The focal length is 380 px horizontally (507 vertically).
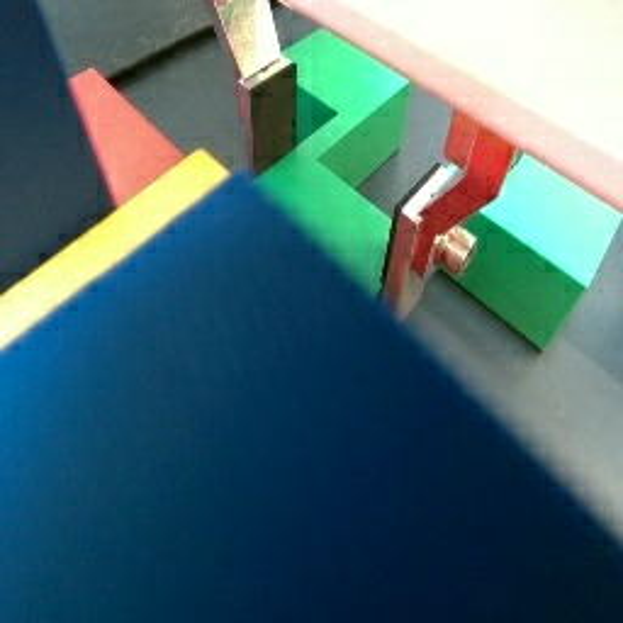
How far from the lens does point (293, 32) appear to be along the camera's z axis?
0.887ft

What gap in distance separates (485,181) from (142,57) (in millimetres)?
220

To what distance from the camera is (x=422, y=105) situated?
0.231 m

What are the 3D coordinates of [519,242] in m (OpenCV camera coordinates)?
(0.078, -0.020, 0.137)

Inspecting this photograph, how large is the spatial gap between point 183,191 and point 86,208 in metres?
0.015

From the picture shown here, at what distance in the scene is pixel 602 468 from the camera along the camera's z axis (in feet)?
0.420

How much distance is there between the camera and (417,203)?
11.5 cm

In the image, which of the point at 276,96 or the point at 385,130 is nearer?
the point at 276,96

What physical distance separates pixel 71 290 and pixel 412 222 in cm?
9.1

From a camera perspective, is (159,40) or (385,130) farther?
(159,40)

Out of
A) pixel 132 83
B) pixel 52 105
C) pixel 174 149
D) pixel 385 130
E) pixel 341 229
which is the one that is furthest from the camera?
pixel 132 83

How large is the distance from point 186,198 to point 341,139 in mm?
116

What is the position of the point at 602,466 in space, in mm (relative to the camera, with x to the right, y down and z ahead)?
(102, 39, 129)

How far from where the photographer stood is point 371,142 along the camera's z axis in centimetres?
18.5

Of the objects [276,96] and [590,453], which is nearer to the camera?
[590,453]

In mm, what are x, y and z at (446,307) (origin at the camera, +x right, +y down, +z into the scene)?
(59, -2, 159)

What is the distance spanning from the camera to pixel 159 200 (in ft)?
0.202

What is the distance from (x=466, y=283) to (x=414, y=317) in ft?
0.088

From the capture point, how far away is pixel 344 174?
0.589 feet

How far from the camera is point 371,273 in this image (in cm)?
12.7

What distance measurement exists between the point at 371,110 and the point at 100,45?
0.536 ft

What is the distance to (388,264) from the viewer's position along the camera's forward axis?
130 millimetres

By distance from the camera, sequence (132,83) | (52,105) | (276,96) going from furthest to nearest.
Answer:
(132,83) → (276,96) → (52,105)
